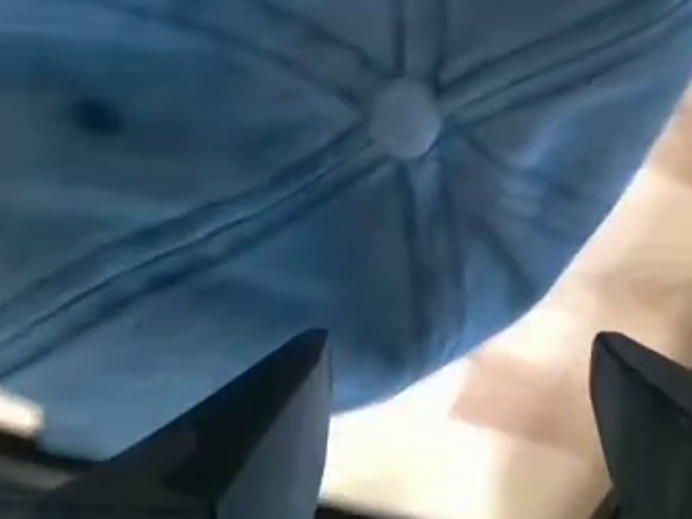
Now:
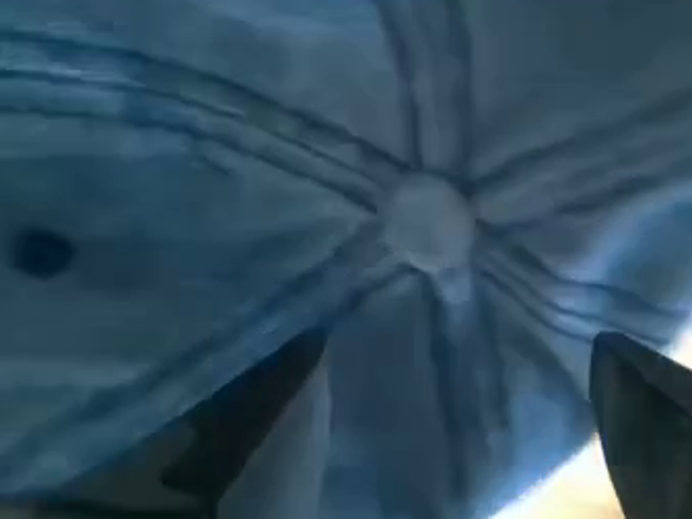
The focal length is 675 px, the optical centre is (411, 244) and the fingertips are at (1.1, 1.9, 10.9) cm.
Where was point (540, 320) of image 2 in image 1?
[489, 200]
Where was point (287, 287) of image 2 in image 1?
[290, 166]
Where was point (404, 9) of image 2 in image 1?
out of view
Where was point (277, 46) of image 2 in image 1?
out of view
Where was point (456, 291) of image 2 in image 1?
[424, 176]
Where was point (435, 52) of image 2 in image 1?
out of view
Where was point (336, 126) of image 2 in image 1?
[338, 37]
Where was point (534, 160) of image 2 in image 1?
[489, 67]
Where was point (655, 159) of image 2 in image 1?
[581, 67]
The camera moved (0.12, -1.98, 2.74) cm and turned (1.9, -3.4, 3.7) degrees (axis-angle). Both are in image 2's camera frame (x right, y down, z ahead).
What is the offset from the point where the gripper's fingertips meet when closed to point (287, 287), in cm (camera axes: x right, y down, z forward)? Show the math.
Same point in image 1: (290, 166)
Lens distortion: small
Corrected for the turn = (290, 166) rotated by (-1.9, 3.4, -3.7) degrees = (327, 196)
Disparity in y = 196 - 287 = -91 px
Pixels from centre = 196 - 244 = -48 px
Depth = (focal length * move down - pixels from centre * move ahead) / disparity = (675 * (-1.98) - (-48) * 2.74) / (-91) = (-1336.5 - (-131.52)) / (-91) = -1204.98 / (-91) = 13.2 cm
Right of the camera = (x - centre x) * depth / focal length = (287 - 411) * 13.2 / 675 = -2.4 cm
Down from the camera = (y - centre y) * depth / focal length = (287 - 244) * 13.2 / 675 = 0.8 cm
Offset = (right, down, depth) - fingertips = (-2.4, 0.8, 13.2) - (1.1, 1.9, 10.9) = (-3.5, -1.1, 2.3) cm
Between the fingers? no
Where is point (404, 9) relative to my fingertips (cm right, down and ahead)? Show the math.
Same point in image 1: out of view, so can't triangulate
Estimated depth ~ 11.1 cm
Right of the camera = (x - centre x) * depth / focal length = (404 - 411) * 11.1 / 675 = -0.1 cm
Down from the camera = (y - centre y) * depth / focal length = (9 - 244) * 11.1 / 675 = -3.9 cm
Offset = (right, down, depth) - fingertips = (-0.1, -3.9, 11.1) - (1.1, 1.9, 10.9) = (-1.2, -5.8, 0.2) cm
Between the fingers? no
